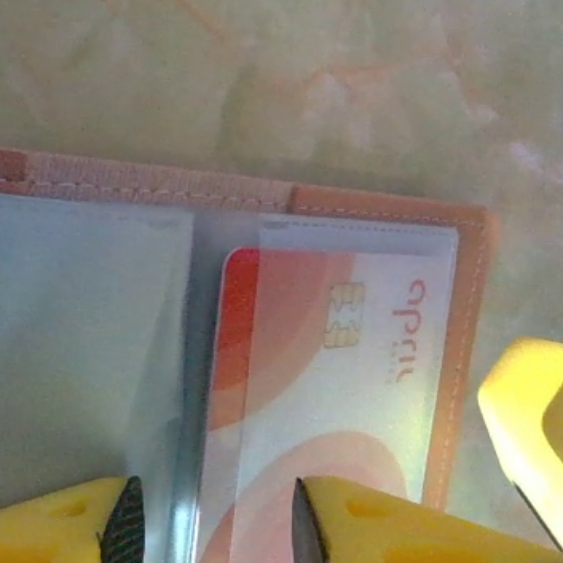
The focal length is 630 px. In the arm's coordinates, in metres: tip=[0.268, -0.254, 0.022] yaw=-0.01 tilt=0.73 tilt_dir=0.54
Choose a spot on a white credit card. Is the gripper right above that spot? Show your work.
White credit card: pixel (337, 369)
Where the gripper would land: (216, 468)
Error right in the image ~ 0.025 m
Error up in the image ~ 0.011 m
Image right, in the arm's axes = (cos(yaw), sin(yaw)) = (cos(-0.01), sin(-0.01)) = (1.000, -0.010)
Image up, in the arm's axes = (-sin(yaw), cos(yaw)) = (0.010, 1.000)
Move = error right * image right + error up * image up = 0.025 * (1.000, -0.010) + 0.011 * (0.010, 1.000) = (0.025, 0.011) m
Target = tip + move = (0.268, -0.254) + (0.025, 0.011) = (0.293, -0.243) m
Distance to move = sqrt(0.025**2 + 0.011**2) = 0.027 m
Lined up (within 0.02 m)? 0.027 >= 0.02, so no
